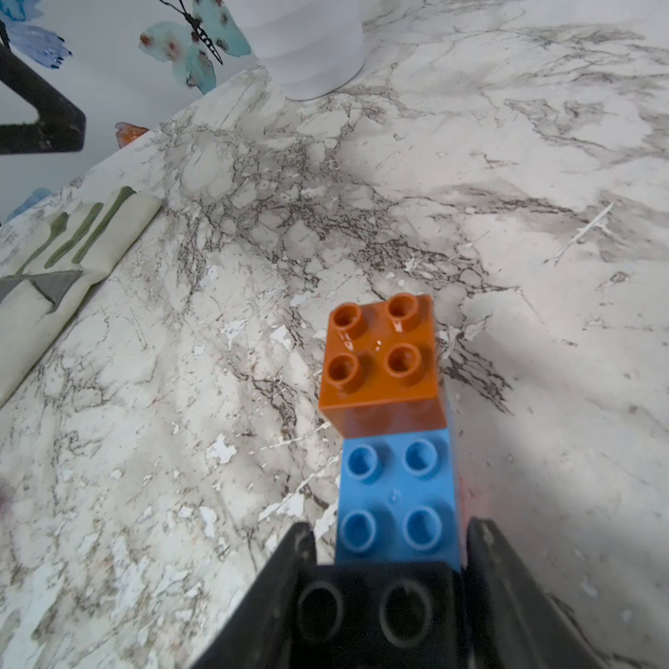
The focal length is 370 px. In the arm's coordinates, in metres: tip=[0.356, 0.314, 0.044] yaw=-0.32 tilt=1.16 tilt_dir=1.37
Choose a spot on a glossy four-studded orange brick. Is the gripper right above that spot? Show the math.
Glossy four-studded orange brick: pixel (381, 358)
Where the gripper would land: (385, 546)
Error right in the image ≈ 0.006 m
Error up in the image ≈ 0.032 m
Image right, in the arm's axes = (cos(yaw), sin(yaw)) = (cos(-0.32), sin(-0.32)) = (0.949, -0.315)
Image up, in the arm's axes = (-sin(yaw), cos(yaw)) = (0.315, 0.949)
Move = error right × image right + error up × image up = 0.006 × (0.949, -0.315) + 0.032 × (0.315, 0.949) = (0.016, 0.028) m
Goal = tip + move = (0.356, 0.314) + (0.016, 0.028) = (0.372, 0.342) m
Distance to move = √(0.016² + 0.028²) = 0.032 m
Lined up (within 0.02 m)? 0.032 ≥ 0.02, so no
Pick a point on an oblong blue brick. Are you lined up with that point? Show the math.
Oblong blue brick: pixel (395, 493)
Where the gripper would land: (385, 546)
Error right in the image ≈ 0.006 m
Error up in the image ≈ 0.007 m
Image right, in the arm's axes = (cos(yaw), sin(yaw)) = (cos(-0.32), sin(-0.32)) = (0.949, -0.315)
Image up, in the arm's axes = (-sin(yaw), cos(yaw)) = (0.315, 0.949)
Move = error right × image right + error up × image up = 0.006 × (0.949, -0.315) + 0.007 × (0.315, 0.949) = (0.008, 0.005) m
Goal = tip + move = (0.356, 0.314) + (0.008, 0.005) = (0.364, 0.319) m
Distance to move = √(0.008² + 0.005²) = 0.009 m
Lined up (within 0.02 m)? 0.009 < 0.02, so yes
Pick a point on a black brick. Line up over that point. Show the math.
Black brick: pixel (378, 609)
Where the gripper would land: (385, 546)
Error right in the image ≈ 0.003 m
Error up in the image ≈ -0.014 m
Image right, in the arm's axes = (cos(yaw), sin(yaw)) = (cos(-0.32), sin(-0.32)) = (0.949, -0.315)
Image up, in the arm's axes = (-sin(yaw), cos(yaw)) = (0.315, 0.949)
Move = error right × image right + error up × image up = 0.003 × (0.949, -0.315) + (-0.014) × (0.315, 0.949) = (-0.002, -0.014) m
Goal = tip + move = (0.356, 0.314) + (-0.002, -0.014) = (0.354, 0.300) m
Distance to move = √((-0.002)² + (-0.014)²) = 0.014 m
Already lined up (within 0.02 m)? 0.014 < 0.02, so yes
